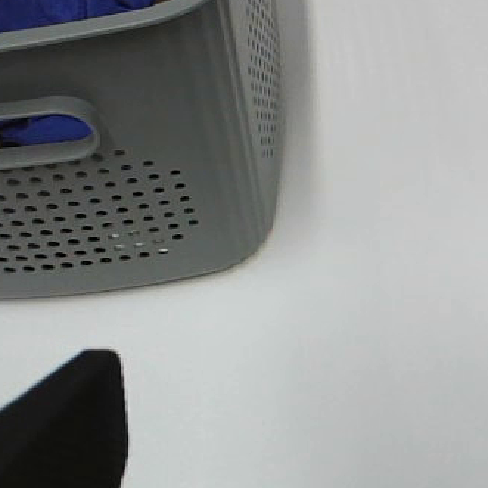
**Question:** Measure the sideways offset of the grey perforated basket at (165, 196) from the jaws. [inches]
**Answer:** left by 3.6 inches

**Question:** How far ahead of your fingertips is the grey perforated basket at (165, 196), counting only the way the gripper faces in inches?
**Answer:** ~9.8 inches

